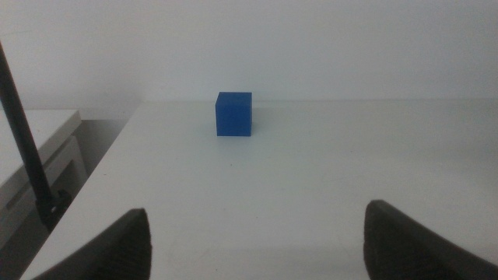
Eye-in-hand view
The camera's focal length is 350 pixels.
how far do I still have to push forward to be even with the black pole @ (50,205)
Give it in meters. 0.300
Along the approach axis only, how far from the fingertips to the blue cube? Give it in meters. 0.399
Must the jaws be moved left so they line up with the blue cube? Yes.
